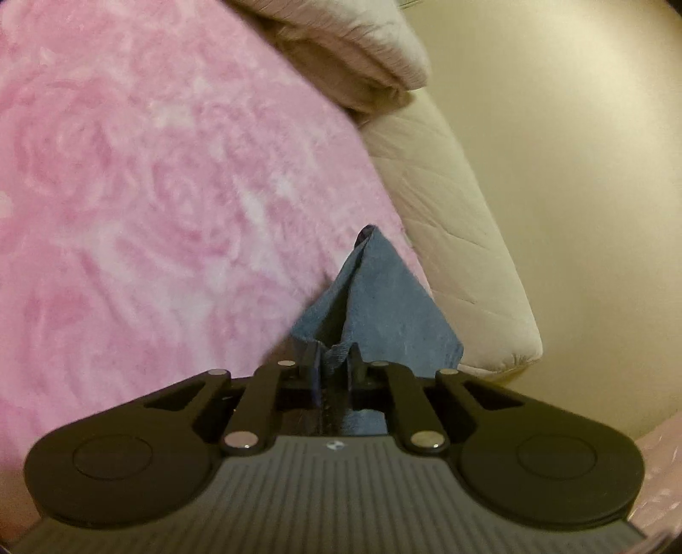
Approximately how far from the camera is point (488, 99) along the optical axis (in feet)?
3.101

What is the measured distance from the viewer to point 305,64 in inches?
25.72

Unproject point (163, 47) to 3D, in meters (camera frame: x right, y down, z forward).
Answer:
(-0.177, -0.231, 0.230)

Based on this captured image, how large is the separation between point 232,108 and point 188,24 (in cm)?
15.5

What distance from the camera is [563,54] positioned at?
2.656 ft

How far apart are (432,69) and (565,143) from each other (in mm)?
596

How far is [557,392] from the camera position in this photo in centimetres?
85.3

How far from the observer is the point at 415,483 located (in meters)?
0.047

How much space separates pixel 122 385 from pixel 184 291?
7.2cm

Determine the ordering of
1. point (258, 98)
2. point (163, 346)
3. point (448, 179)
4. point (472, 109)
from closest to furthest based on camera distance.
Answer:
point (163, 346), point (258, 98), point (448, 179), point (472, 109)

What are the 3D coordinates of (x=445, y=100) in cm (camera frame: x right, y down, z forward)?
(41.5, -63.8, 101.0)

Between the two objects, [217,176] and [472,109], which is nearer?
[217,176]

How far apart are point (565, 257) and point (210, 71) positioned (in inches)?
42.48

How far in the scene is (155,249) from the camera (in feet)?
0.537

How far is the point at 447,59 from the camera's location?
1.024 m

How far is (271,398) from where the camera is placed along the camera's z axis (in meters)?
0.078

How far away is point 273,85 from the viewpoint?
0.466 m

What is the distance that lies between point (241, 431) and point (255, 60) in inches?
21.86

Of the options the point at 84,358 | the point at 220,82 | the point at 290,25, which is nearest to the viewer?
the point at 84,358

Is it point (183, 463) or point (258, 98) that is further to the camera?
point (258, 98)

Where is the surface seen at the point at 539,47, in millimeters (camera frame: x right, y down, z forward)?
(852, -927, 856)

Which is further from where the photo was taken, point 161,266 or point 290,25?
point 290,25

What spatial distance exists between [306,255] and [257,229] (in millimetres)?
74
